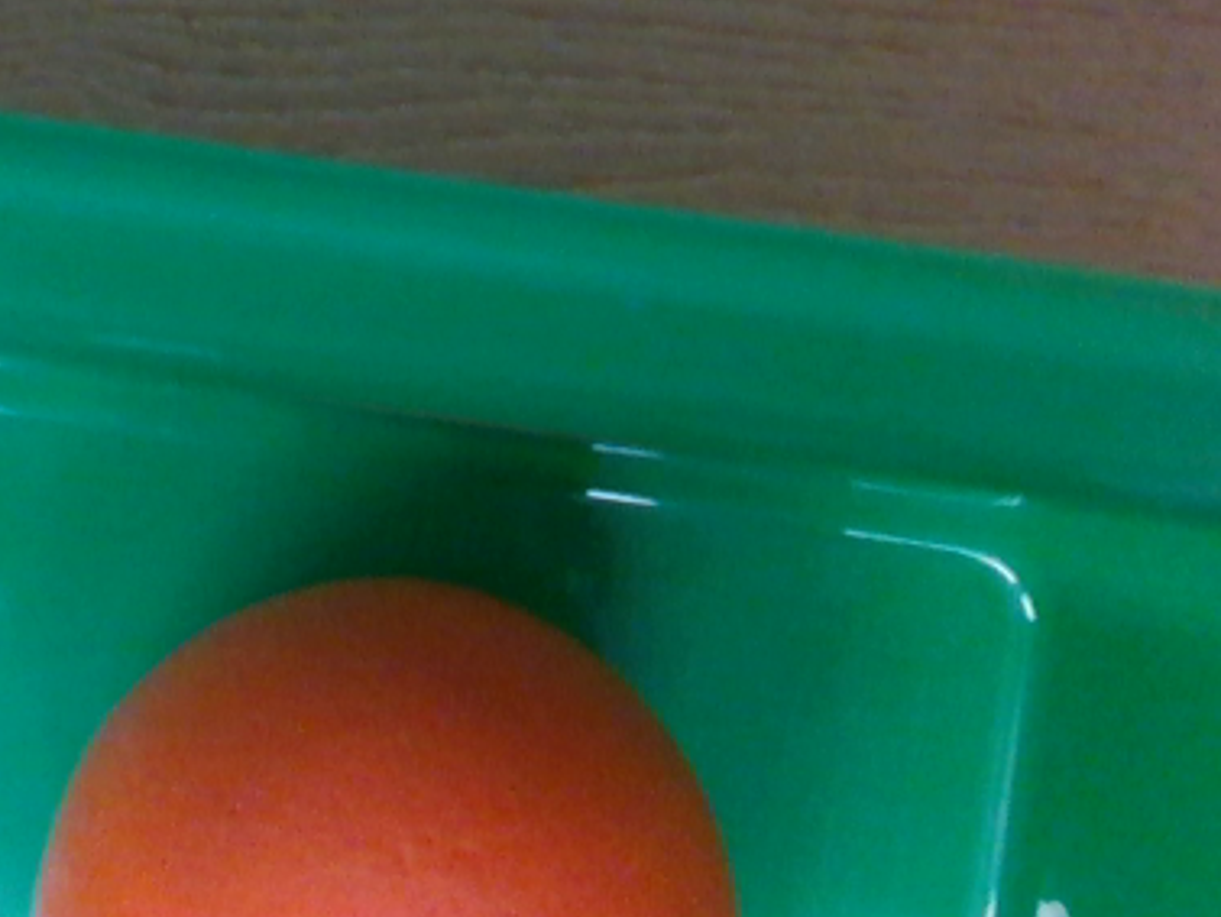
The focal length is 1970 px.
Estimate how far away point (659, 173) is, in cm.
24.1
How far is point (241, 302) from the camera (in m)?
0.110
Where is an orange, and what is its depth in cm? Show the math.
Position in the image: (380, 814)
Edges: (59, 811), (707, 811)
Apparent size = 707 - 59 = 648 px
Real size ≈ 6.4 cm
Distance from the camera = focal length * real size / apparent size = 1970 * 6.4 / 648 = 19.5 cm
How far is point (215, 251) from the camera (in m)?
0.109
